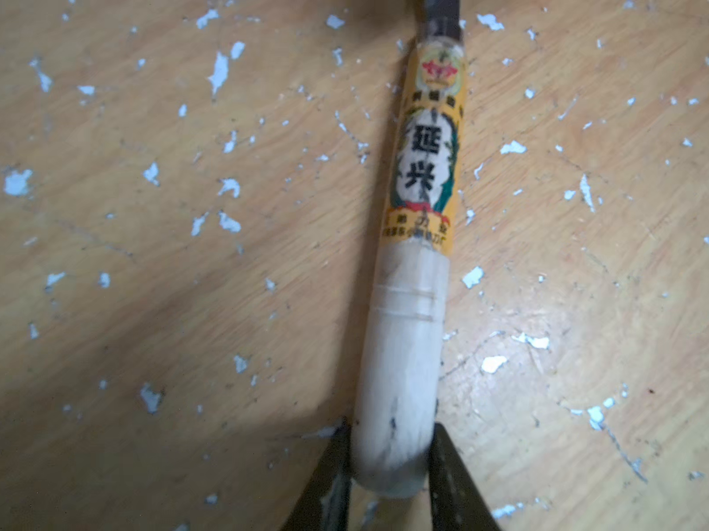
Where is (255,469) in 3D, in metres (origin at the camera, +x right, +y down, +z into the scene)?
(-0.031, 0.060, 0.097)

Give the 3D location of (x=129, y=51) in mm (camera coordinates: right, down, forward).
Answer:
(-77, -70, 113)

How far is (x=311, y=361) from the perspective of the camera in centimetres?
10.0

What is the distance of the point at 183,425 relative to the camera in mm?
99

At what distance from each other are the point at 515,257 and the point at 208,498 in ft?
0.411

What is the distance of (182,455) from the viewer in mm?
98

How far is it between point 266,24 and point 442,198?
89 millimetres

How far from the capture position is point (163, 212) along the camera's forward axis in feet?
0.350

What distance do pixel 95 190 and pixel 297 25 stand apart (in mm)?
88

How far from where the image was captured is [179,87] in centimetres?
11.1

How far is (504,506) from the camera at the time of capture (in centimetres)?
9.4

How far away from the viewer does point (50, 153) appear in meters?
0.109

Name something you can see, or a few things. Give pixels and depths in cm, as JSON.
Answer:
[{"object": "sickle", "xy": [423, 184], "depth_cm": 9.0}]

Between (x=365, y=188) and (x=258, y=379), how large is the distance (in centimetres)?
7.0

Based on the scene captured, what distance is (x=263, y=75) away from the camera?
0.111 meters
